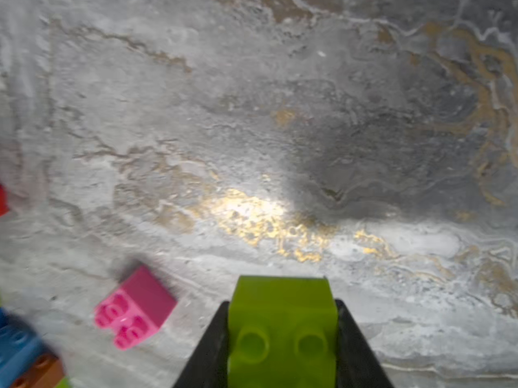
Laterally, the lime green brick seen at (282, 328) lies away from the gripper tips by 0.1 centimetres left.
